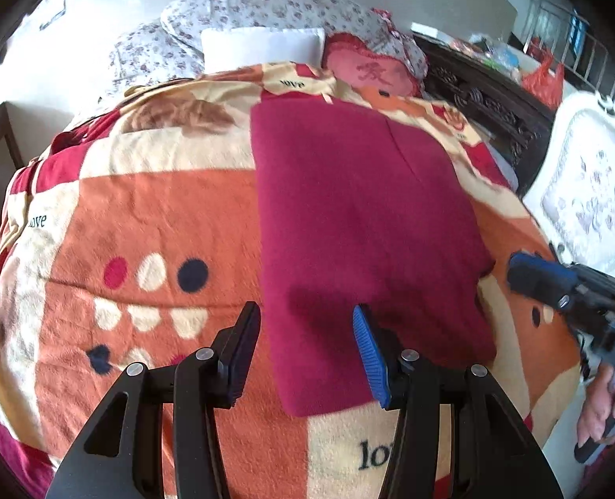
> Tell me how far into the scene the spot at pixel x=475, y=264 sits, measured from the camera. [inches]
6 in
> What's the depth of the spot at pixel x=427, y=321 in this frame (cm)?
14 cm
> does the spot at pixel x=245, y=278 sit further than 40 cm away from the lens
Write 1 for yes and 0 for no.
0
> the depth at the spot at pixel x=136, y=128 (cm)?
26 cm
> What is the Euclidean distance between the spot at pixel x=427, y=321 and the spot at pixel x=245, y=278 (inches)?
6 in
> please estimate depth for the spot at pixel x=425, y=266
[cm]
15 cm
